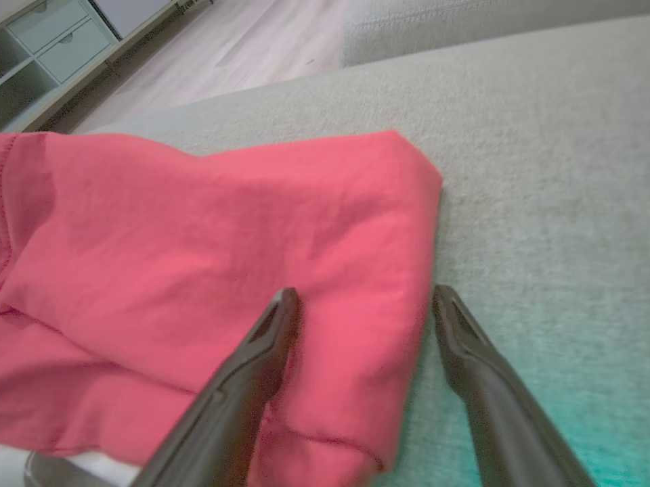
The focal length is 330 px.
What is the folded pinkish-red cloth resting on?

It is resting on a grey fabric surface that looks like a sofa seat.

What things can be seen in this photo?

Folded cloth, grey upholstered surface, gripper fingers, floor, drawers

How far back from the lens is the garment at (197, 257), in mm?

Somewhere near 119 mm.

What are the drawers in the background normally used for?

They are normally used for storing things.

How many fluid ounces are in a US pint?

16 fluid ounces

